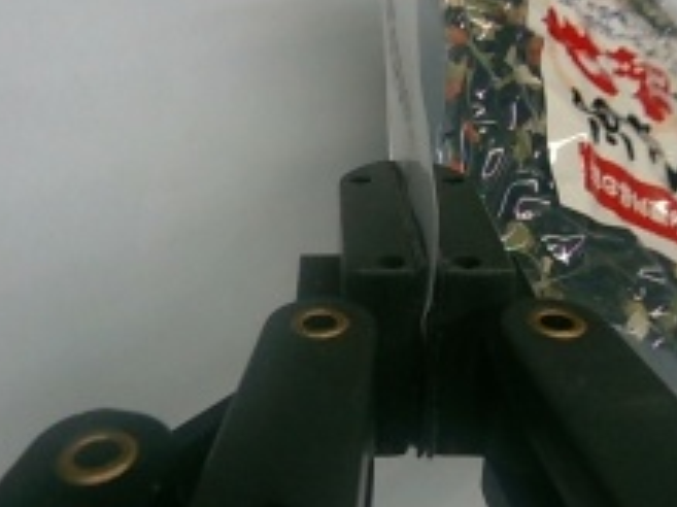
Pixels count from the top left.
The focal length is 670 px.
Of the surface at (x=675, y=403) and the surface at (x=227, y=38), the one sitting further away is the surface at (x=227, y=38).
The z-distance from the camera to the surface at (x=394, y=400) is 0.089 metres.
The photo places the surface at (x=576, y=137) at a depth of 0.155 metres.
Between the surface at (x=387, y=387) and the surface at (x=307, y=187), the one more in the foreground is the surface at (x=387, y=387).
